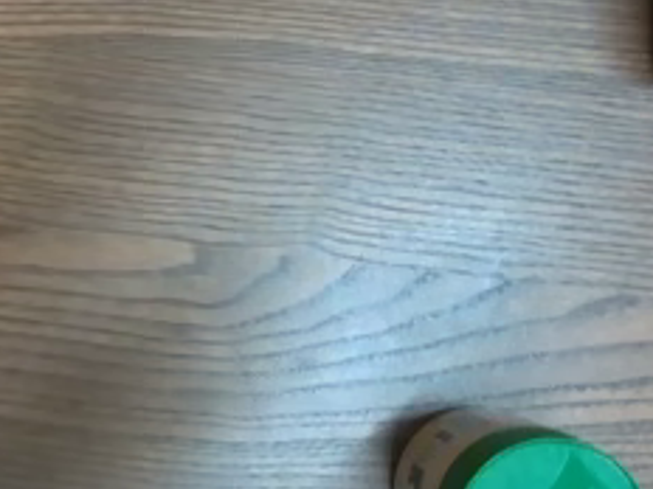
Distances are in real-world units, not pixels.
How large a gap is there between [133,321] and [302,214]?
8.4cm

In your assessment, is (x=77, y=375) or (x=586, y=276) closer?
(x=77, y=375)

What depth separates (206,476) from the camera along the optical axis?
37.9 centimetres

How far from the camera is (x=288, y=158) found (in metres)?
0.39

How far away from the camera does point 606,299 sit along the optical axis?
1.346ft

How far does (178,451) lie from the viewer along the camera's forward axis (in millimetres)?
378

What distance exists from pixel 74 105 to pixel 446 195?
0.16 metres

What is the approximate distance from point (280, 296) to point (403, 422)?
7.4 cm

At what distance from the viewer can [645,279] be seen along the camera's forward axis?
1.357 feet

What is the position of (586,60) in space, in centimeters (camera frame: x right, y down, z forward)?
(10.6, -7.7, 41.6)

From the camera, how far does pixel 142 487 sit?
374mm

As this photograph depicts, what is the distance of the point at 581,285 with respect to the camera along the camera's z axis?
0.41 m

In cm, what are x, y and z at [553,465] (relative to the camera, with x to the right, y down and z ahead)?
(7.2, 7.2, 31.4)

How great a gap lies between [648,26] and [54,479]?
1.033 ft

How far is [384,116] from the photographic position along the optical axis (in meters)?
0.40

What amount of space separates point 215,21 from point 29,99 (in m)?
0.09

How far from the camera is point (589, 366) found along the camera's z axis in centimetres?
40.7

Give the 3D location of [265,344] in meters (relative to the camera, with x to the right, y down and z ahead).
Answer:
(-0.026, 0.042, 0.386)

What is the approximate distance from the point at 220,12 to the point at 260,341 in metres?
0.14

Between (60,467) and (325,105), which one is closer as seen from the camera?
(60,467)

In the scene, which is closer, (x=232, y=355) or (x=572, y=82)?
(x=232, y=355)
